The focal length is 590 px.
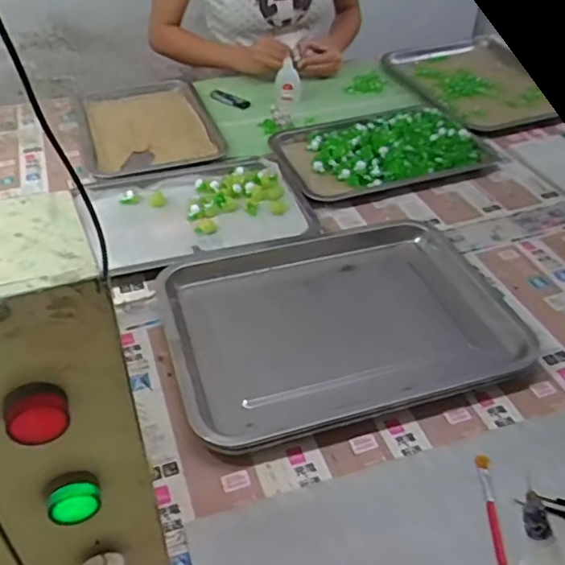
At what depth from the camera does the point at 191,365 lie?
22.52 inches

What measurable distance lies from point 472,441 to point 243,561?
22.2 cm

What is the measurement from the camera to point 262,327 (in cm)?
66.9

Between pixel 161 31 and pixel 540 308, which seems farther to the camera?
pixel 161 31

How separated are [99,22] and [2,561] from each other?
6.030ft

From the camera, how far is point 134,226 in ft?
2.534

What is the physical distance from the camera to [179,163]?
34.14 inches

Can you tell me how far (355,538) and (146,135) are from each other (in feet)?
2.350

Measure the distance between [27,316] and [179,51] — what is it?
99.3 cm

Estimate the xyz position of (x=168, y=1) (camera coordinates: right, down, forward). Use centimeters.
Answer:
(-21.1, -52.0, 108.6)

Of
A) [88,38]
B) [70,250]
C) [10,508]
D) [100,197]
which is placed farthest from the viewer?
[88,38]

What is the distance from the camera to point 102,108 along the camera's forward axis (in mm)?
1001

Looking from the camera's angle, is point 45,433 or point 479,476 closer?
point 45,433

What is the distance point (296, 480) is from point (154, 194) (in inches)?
18.24

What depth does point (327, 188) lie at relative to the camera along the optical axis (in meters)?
0.844

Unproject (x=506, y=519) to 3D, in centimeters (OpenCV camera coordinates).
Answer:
(17.8, 18.9, 46.8)

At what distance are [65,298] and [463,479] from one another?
0.373m

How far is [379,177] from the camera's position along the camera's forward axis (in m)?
0.826

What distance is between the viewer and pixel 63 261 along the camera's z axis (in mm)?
266

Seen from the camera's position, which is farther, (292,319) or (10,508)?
(292,319)

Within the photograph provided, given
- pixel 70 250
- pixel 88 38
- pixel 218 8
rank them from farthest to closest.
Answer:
pixel 88 38 > pixel 218 8 > pixel 70 250

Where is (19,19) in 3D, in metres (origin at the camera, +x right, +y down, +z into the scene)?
(-0.836, -0.836, 1.869)

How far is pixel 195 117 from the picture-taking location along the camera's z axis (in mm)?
991
